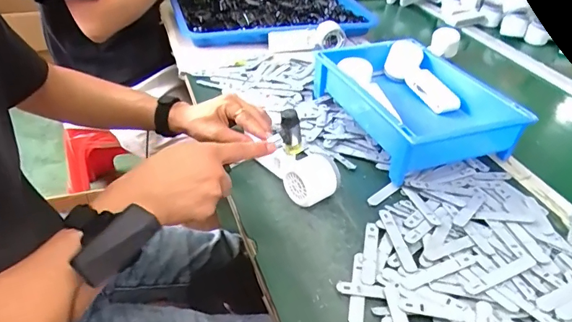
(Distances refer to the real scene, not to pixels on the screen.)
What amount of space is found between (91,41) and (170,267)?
24.09 inches

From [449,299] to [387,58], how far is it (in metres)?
0.495

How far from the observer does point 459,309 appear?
434 mm

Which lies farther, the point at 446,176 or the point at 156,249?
the point at 156,249

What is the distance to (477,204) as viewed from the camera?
57.5 centimetres

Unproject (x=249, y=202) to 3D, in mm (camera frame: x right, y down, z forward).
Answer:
(-46, 53, 551)

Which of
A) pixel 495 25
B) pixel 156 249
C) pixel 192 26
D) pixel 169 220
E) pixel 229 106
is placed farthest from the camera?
pixel 495 25

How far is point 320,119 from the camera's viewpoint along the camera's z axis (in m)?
0.730

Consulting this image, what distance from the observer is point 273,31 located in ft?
3.285

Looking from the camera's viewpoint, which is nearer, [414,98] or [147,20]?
[414,98]

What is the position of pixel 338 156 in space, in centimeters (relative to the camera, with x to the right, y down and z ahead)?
(8.1, -0.6, 65.6)

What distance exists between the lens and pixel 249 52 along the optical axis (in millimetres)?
956

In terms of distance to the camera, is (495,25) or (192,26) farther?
(495,25)

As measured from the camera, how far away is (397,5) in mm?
1382

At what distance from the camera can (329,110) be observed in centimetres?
75.6

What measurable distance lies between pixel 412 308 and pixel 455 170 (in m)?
0.270

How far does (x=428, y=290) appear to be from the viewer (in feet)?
1.488

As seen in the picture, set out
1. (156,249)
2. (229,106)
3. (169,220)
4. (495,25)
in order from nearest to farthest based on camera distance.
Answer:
(169,220), (229,106), (156,249), (495,25)

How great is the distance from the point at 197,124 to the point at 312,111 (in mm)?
213

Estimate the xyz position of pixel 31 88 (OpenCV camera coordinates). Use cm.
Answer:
(-37.4, -10.7, 63.3)

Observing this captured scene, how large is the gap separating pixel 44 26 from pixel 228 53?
1.468 feet

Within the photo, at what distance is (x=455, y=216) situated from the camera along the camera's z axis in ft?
1.802

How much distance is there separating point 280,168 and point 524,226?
320 mm
